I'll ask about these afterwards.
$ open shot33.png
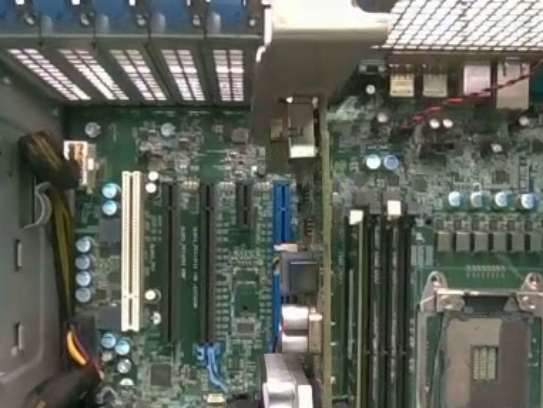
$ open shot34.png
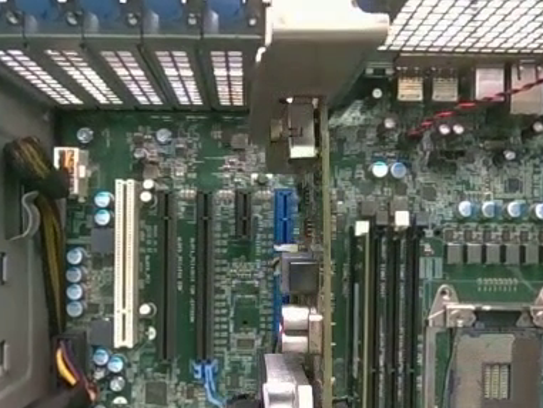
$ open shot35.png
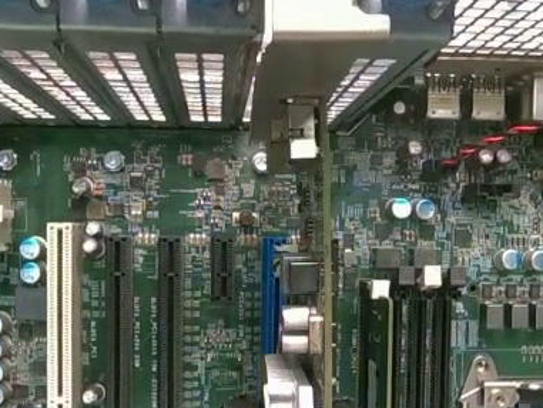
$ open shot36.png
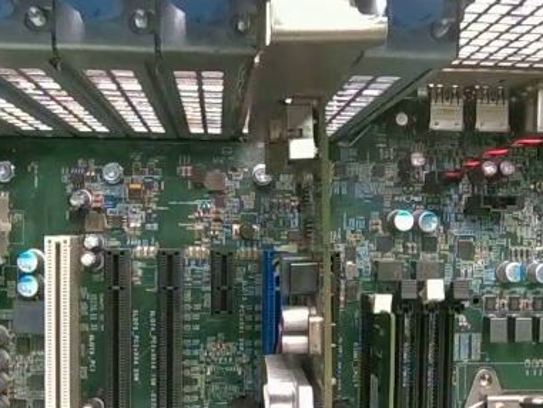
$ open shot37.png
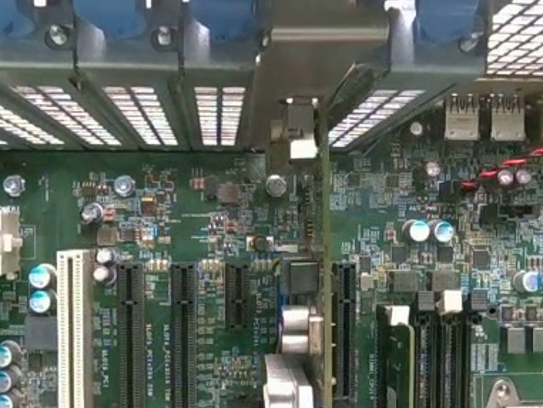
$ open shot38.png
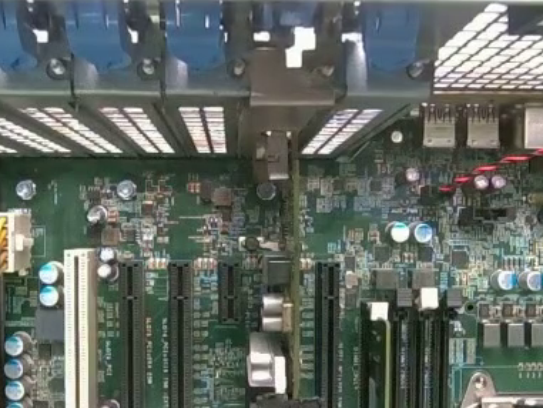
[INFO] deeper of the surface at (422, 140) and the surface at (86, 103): the surface at (422, 140)
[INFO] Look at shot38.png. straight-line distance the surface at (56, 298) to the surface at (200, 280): 5.9 cm
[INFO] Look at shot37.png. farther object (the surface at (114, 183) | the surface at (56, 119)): the surface at (114, 183)
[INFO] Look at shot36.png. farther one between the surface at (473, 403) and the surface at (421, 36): the surface at (473, 403)
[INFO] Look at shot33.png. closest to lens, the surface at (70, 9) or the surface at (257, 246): the surface at (70, 9)
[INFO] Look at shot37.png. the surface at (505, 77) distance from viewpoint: 19.3 cm
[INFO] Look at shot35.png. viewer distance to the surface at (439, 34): 12.3 cm
